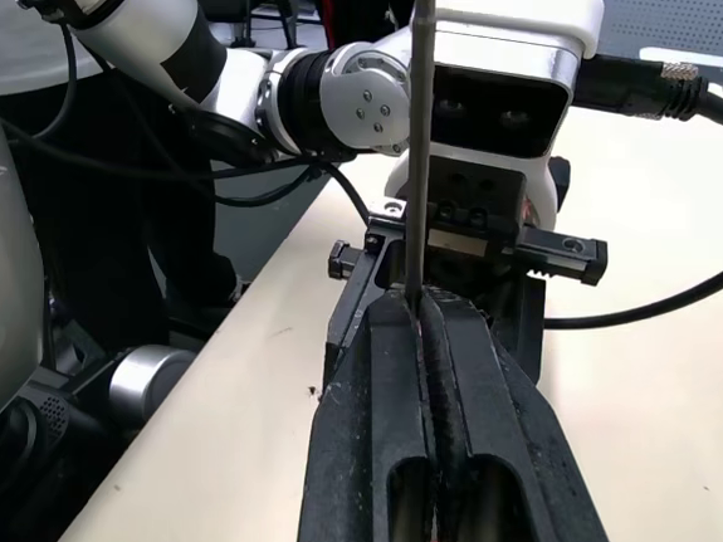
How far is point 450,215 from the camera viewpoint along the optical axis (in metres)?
0.155

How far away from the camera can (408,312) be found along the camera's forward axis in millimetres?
81

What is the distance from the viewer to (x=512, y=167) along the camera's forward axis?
0.463 ft

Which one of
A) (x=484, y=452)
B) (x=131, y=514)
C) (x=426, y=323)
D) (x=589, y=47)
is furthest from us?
(x=131, y=514)

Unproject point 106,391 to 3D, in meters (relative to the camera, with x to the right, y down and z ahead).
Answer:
(-0.204, 0.097, 0.394)

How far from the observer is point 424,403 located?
0.066m

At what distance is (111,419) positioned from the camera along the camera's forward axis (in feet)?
1.275

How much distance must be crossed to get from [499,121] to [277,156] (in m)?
0.251

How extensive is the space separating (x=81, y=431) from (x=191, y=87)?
25.8 centimetres

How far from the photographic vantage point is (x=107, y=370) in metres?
0.404

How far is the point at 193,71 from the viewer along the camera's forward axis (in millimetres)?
303

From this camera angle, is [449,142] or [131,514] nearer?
[449,142]

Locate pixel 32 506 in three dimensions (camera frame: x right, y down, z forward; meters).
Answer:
(-0.211, 0.150, 0.315)

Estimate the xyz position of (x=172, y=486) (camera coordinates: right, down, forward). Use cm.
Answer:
(-9.9, 11.3, 26.0)

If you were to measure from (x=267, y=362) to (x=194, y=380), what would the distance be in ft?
0.151

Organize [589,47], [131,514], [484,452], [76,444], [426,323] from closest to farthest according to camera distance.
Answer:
[484,452] < [426,323] < [589,47] < [131,514] < [76,444]

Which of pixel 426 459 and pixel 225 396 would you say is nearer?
pixel 426 459

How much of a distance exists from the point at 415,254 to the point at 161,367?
1.179 ft

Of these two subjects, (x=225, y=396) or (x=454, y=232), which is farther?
(x=225, y=396)

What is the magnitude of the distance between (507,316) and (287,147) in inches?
8.92

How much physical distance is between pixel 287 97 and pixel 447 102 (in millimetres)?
201

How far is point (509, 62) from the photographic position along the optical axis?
0.387 ft

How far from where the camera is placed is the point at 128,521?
248 mm
